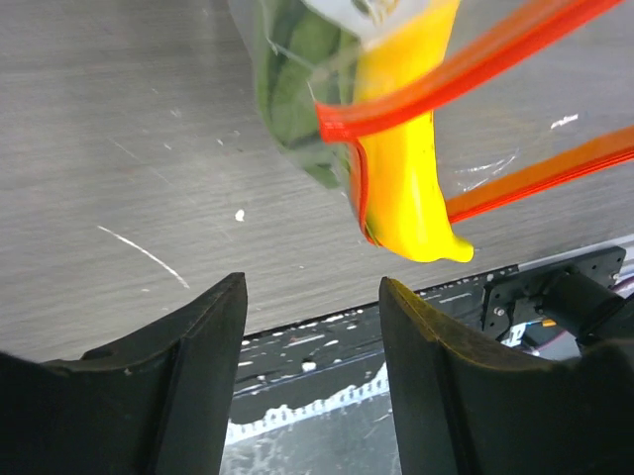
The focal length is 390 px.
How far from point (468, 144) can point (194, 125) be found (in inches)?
8.93

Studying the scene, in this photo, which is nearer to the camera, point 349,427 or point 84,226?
point 84,226

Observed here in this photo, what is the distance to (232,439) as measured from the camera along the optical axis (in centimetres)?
39.8

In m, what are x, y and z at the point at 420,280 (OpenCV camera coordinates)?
(0.103, 0.041, 0.390)

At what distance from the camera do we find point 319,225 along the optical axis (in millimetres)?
323

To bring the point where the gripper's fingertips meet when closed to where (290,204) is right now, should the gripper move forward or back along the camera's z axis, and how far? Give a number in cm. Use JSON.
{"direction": "forward", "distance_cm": 15.7}

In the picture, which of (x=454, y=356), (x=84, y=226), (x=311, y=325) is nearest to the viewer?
(x=454, y=356)

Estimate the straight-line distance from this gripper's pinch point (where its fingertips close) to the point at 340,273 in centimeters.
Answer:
20.5

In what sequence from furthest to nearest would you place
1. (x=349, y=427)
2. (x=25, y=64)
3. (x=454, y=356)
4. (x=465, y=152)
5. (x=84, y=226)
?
(x=349, y=427), (x=465, y=152), (x=84, y=226), (x=25, y=64), (x=454, y=356)

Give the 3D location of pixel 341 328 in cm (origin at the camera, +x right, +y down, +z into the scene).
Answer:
(2.3, 8.7, 38.2)

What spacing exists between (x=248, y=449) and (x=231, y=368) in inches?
13.61

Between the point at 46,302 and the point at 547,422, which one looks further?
the point at 46,302

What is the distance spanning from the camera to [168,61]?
0.237 metres

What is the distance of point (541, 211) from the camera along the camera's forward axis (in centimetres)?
40.3

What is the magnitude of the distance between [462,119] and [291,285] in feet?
0.662

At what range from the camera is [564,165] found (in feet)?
0.444

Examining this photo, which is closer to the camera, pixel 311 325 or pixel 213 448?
pixel 213 448

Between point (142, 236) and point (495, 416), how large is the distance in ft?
0.892

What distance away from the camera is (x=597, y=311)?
1.280ft

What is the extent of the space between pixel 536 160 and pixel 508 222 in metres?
0.065

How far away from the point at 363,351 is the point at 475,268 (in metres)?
0.148

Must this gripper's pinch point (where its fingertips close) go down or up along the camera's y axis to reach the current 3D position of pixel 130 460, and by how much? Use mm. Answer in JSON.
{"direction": "down", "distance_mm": 20}

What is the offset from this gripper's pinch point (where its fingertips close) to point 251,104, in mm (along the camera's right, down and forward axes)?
(-43, -109, 114)

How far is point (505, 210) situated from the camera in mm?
386

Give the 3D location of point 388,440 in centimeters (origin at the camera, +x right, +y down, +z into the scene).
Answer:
(9.1, 25.7, 49.2)

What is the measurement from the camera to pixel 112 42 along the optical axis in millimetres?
224

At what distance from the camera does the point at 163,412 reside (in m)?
0.070
